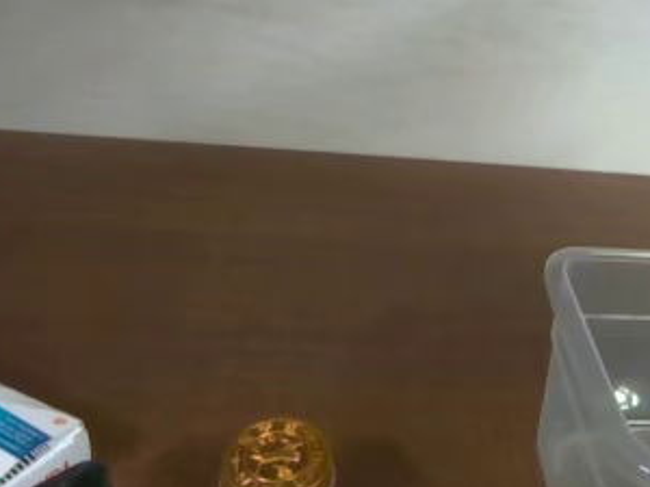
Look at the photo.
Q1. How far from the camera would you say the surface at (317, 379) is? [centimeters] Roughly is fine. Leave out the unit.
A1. 37

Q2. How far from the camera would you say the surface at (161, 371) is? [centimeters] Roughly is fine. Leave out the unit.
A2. 38

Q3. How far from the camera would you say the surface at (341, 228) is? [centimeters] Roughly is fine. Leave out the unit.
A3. 51

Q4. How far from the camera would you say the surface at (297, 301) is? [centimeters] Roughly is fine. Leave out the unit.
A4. 43

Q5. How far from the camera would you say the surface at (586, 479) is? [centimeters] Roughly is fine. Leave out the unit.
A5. 24

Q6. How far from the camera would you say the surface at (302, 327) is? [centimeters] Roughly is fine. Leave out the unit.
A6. 41

